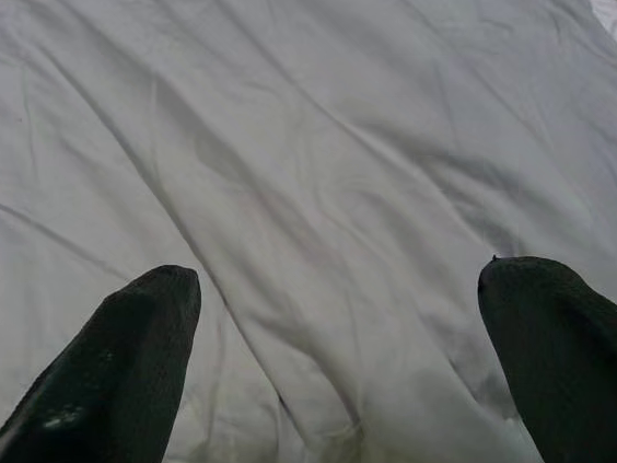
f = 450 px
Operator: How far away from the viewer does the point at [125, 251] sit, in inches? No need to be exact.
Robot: 10 in
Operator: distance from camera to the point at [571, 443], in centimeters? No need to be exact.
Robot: 7 cm
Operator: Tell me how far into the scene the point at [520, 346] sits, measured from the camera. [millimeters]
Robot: 84 mm
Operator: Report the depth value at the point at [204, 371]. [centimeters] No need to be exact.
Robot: 23 cm
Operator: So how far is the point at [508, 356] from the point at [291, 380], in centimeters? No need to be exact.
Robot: 16 cm
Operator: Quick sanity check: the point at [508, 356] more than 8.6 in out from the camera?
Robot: no
